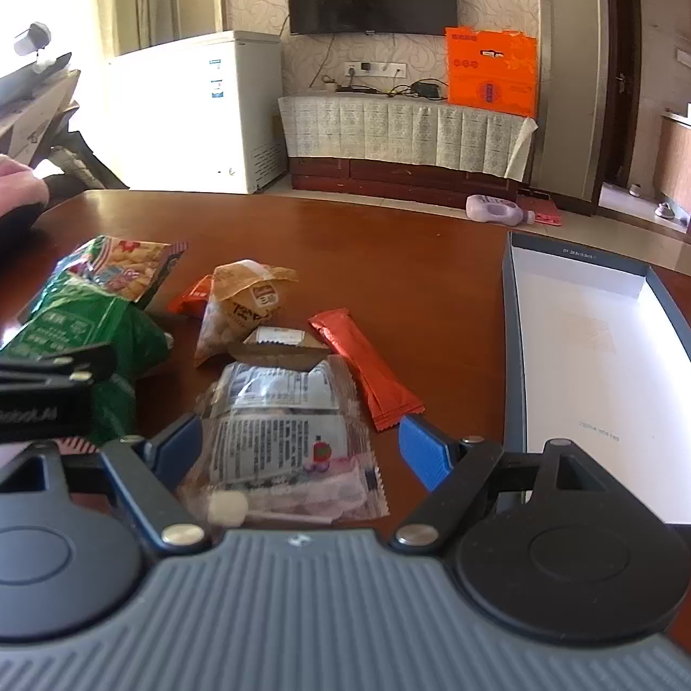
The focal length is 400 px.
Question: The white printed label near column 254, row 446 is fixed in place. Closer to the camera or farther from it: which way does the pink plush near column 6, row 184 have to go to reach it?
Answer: Closer

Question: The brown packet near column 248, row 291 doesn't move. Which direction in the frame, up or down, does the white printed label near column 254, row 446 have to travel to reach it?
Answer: Up

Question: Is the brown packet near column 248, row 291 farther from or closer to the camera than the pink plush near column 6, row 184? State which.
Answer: Closer

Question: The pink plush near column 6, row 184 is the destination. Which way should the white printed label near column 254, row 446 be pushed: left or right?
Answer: Left

